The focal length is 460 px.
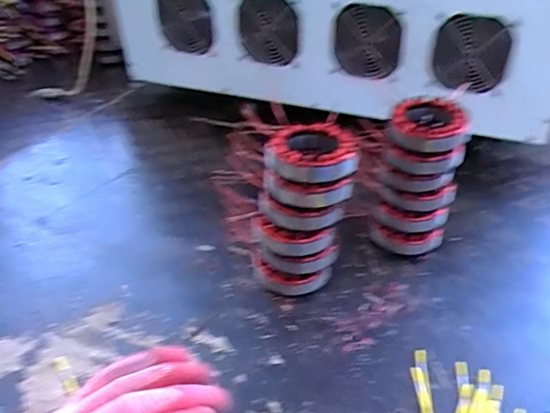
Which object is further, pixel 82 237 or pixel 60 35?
pixel 60 35

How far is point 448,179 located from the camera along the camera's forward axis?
1.761 feet

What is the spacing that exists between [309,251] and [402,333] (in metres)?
0.14

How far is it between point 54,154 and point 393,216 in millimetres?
578

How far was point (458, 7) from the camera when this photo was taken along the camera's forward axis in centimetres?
65.7

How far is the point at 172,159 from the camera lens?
805mm

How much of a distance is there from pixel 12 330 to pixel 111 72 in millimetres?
823

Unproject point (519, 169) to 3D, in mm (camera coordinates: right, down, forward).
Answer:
(411, -61, 748)

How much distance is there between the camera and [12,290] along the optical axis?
559 mm

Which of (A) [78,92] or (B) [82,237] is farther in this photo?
(A) [78,92]

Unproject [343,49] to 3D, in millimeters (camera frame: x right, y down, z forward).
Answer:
(110, -253, 735)

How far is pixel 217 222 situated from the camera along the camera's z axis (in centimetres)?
65.6

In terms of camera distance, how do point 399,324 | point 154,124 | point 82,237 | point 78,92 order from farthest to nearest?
point 78,92
point 154,124
point 82,237
point 399,324

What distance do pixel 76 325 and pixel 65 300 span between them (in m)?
0.05

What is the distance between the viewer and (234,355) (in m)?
0.48

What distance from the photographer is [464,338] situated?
483mm

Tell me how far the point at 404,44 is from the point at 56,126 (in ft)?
2.23

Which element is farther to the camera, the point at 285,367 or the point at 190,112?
the point at 190,112

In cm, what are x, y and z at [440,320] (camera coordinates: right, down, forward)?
(18.7, 12.8, 50.8)

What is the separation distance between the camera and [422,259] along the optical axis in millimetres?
585

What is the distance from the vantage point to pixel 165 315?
52.1cm

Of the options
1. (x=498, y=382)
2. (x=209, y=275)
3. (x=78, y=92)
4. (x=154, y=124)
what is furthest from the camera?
(x=78, y=92)

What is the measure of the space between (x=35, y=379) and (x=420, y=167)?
0.45 meters
